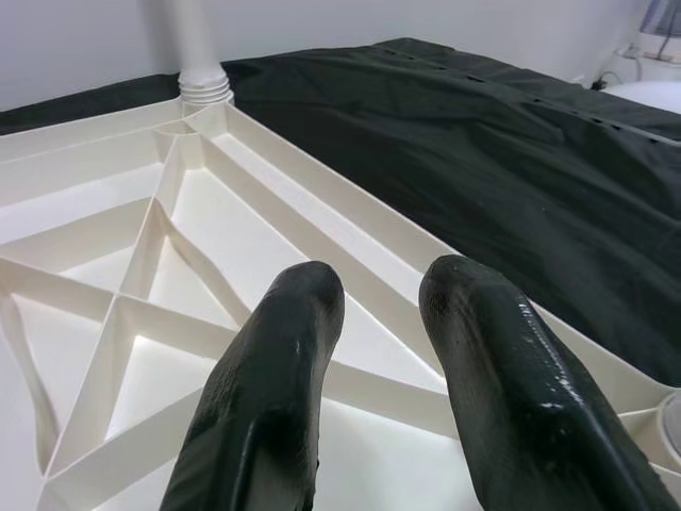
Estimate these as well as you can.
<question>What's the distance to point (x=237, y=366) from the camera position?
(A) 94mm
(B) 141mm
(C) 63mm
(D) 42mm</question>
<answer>C</answer>
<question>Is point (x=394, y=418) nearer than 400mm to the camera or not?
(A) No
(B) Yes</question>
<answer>B</answer>
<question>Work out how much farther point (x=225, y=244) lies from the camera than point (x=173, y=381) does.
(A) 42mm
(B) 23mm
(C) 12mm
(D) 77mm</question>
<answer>D</answer>
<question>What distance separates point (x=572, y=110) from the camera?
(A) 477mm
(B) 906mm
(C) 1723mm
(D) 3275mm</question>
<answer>A</answer>
